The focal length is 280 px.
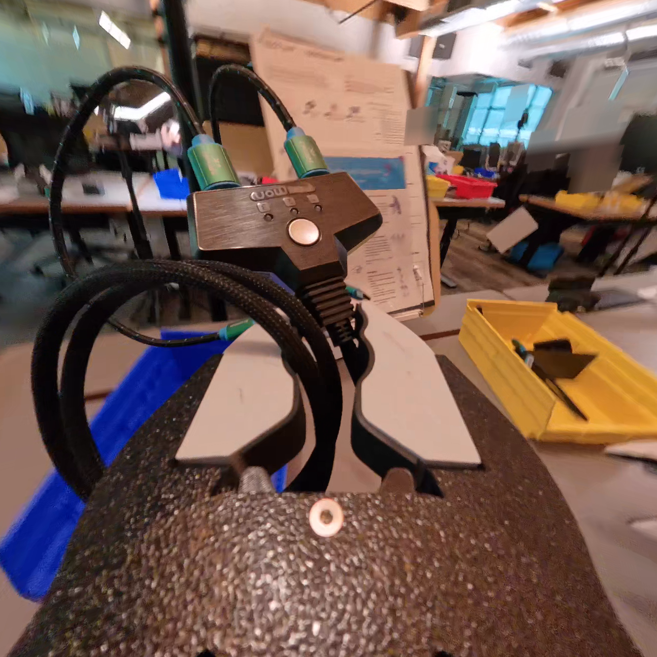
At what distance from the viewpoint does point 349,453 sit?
0.40m

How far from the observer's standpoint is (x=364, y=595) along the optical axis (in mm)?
41

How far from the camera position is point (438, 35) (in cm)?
481.3

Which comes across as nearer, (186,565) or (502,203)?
(186,565)

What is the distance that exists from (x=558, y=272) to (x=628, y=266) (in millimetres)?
793

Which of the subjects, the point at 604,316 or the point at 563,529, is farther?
the point at 604,316

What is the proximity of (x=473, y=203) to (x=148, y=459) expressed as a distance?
2355mm

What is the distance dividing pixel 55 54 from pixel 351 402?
6676 millimetres

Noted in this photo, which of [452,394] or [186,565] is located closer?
[186,565]

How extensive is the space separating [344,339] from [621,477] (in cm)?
54.6

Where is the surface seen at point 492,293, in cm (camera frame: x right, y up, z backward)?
(52.5, 11.1, -88.4)

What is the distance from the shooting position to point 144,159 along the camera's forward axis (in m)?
2.09

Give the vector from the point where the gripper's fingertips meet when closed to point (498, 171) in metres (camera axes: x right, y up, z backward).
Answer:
(2.906, 2.677, -4.580)

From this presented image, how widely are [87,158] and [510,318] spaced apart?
2503 mm

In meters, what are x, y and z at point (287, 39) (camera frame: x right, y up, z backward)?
(-0.061, 0.431, -0.412)

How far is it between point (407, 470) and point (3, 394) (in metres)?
0.65

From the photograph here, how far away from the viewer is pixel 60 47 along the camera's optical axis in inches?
156.81

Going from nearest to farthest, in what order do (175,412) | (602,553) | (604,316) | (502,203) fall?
(175,412)
(602,553)
(604,316)
(502,203)

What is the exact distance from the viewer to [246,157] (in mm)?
1403

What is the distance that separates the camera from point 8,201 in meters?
1.17

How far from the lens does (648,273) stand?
1187 millimetres

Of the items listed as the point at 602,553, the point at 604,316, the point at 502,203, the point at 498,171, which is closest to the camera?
the point at 602,553

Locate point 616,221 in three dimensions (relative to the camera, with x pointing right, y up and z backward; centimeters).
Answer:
(285.0, 105.7, -272.5)

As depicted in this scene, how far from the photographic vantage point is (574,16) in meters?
4.37

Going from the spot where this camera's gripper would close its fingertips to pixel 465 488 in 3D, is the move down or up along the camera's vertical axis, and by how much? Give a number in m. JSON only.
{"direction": "down", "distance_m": 0.044}

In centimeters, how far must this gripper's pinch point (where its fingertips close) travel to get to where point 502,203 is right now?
247.2

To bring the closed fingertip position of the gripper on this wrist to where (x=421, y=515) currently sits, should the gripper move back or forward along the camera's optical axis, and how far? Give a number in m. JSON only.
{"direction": "back", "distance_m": 0.094}
